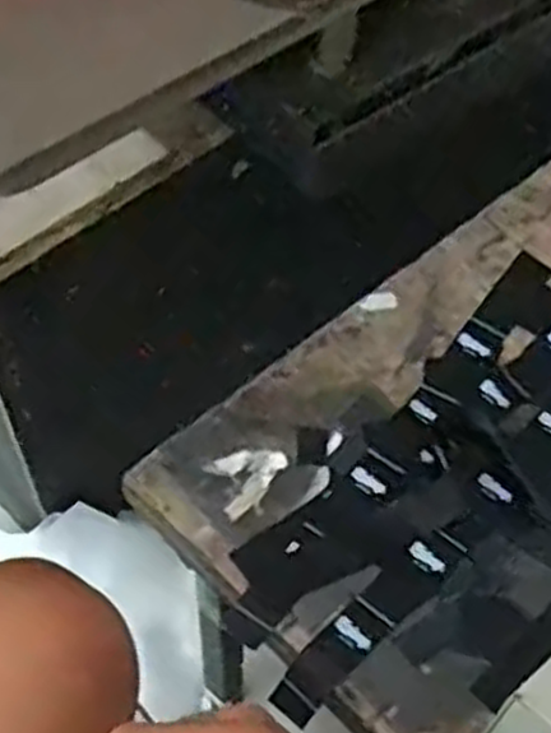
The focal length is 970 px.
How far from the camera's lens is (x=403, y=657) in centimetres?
49.1

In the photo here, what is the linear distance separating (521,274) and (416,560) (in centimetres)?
22.4

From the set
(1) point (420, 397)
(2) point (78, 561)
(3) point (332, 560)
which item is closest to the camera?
(3) point (332, 560)

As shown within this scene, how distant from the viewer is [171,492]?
1.768ft

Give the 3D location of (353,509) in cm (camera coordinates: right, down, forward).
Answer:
(4.4, 8.0, 54.1)

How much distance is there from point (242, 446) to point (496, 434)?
151 mm

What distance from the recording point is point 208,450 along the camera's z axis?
0.556m

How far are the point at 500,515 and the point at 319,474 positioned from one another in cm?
10.3

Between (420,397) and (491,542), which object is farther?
(420,397)

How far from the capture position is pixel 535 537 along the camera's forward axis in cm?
53.5

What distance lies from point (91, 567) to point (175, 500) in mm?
347

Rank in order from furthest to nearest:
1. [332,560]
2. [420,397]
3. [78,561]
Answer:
[78,561] > [420,397] > [332,560]

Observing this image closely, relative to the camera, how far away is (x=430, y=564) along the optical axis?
1.712 feet

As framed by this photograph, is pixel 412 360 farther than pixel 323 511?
Yes

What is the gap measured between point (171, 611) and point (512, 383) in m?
0.405

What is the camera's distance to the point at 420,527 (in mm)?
534

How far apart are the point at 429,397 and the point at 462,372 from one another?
3.0cm

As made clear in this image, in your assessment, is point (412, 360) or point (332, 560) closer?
point (332, 560)

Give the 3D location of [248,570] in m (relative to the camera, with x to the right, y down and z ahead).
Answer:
(-0.015, 0.111, 0.517)

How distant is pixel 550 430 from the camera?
1.918 ft

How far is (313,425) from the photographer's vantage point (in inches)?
22.69

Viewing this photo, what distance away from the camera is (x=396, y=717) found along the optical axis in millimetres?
470

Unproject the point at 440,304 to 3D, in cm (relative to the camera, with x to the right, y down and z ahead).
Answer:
(10.4, -3.8, 63.4)
